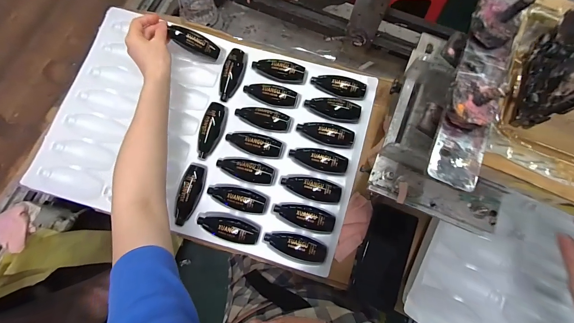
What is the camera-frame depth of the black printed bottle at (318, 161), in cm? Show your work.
Edge pixels: (288, 151), (347, 166)
Real size across the view ≈ 10.5 cm
Size in pixels = √((347 − 288)² + (166 − 151)²) = 61 px
Focal length ≈ 270 px
Distance = focal length × real size / size in pixels = 270 × 10.5 / 61 = 46.5 cm
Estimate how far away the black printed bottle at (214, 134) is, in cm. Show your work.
Edge pixels: (219, 103), (201, 159)
Real size across the view ≈ 10.5 cm
Size in pixels = √((219 − 201)² + (159 − 103)²) = 59 px
Distance = focal length × real size / size in pixels = 270 × 10.5 / 59 = 48.1 cm
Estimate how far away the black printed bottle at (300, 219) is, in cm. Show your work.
Edge pixels: (274, 206), (334, 226)
Real size across the view ≈ 10.5 cm
Size in pixels = √((334 − 274)² + (226 − 206)²) = 63 px
Distance = focal length × real size / size in pixels = 270 × 10.5 / 63 = 45.0 cm
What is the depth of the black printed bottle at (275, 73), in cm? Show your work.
Edge pixels: (252, 65), (305, 74)
Real size across the view ≈ 10.1 cm
Size in pixels = √((305 − 252)² + (74 − 65)²) = 54 px
Distance = focal length × real size / size in pixels = 270 × 10.1 / 54 = 50.5 cm
